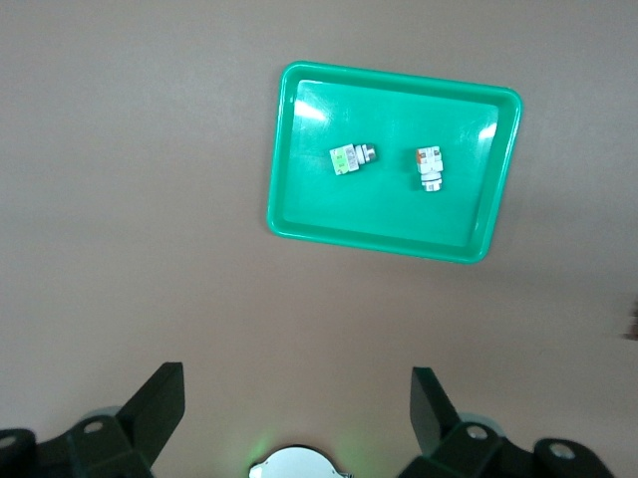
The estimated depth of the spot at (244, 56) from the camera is 55.2 centimetres.
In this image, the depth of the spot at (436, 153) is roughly 53.9 centimetres.
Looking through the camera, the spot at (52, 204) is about 62.7 centimetres away.
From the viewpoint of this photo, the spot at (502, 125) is 54.5 centimetres away.
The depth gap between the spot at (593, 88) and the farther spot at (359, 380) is 14.1 centimetres.
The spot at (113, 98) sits 57.8 centimetres from the camera.
